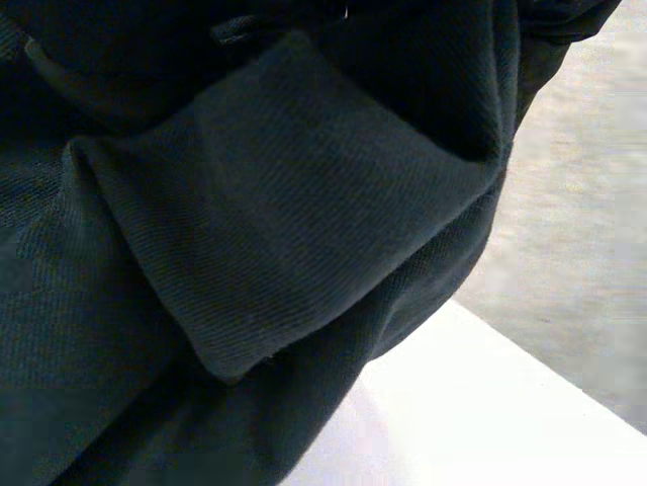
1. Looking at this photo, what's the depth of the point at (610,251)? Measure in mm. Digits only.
648
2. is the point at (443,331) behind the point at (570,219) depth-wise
Nope
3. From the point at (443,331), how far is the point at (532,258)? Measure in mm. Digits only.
432
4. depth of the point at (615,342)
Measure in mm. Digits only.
697
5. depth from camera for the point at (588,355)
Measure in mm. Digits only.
691
